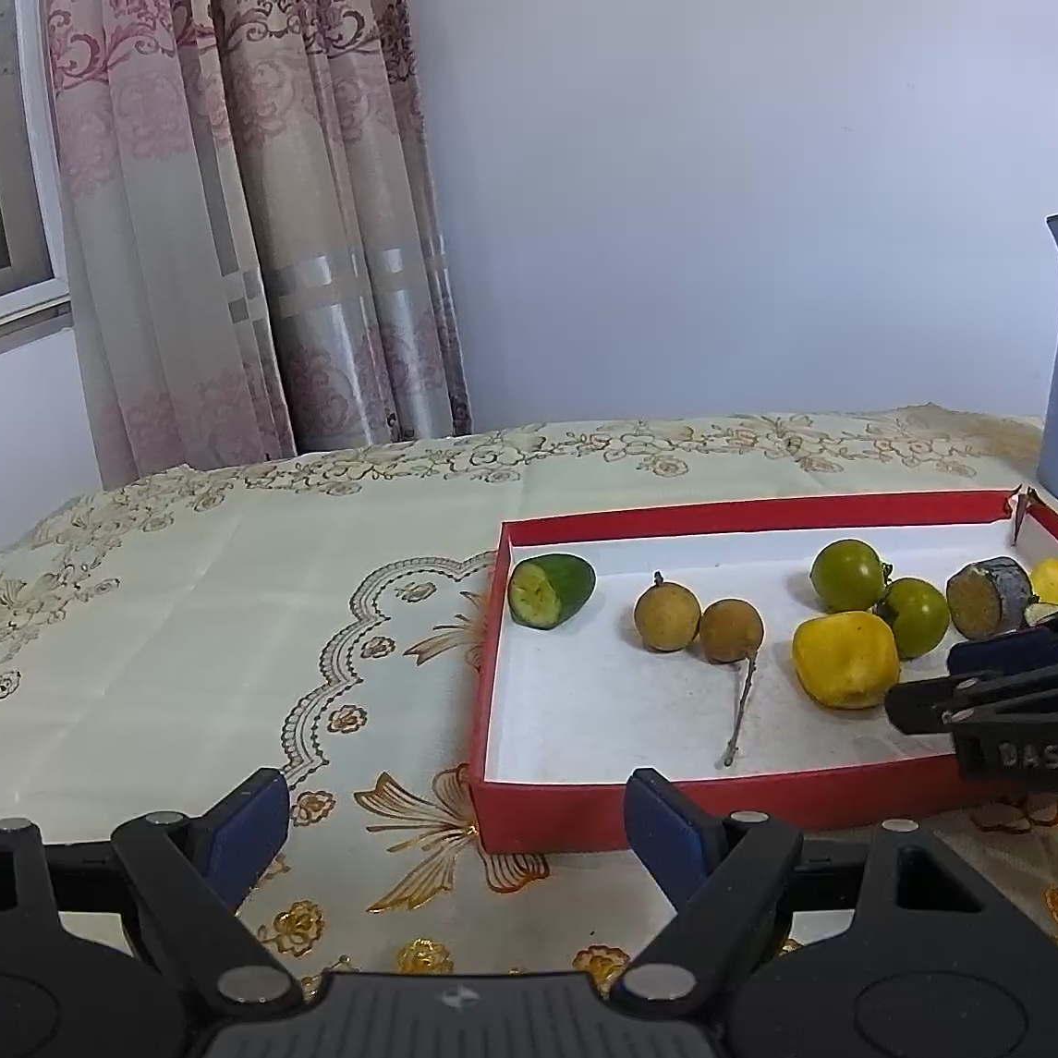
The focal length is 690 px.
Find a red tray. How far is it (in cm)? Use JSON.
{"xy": [568, 702], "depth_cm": 27.7}
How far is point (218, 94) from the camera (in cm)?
64.9
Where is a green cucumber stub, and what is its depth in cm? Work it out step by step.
Pixel: (548, 589)
Edge pixels: (551, 553), (551, 627)
Size in the image = 627 - 553 = 74 px
Real size: about 3.4 cm
Depth = focal length * real size / size in the image = 690 * 3.4 / 74 = 31.7 cm
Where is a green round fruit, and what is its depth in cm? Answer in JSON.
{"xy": [851, 577], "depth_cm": 27.4}
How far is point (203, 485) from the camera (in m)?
0.606
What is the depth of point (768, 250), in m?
0.923
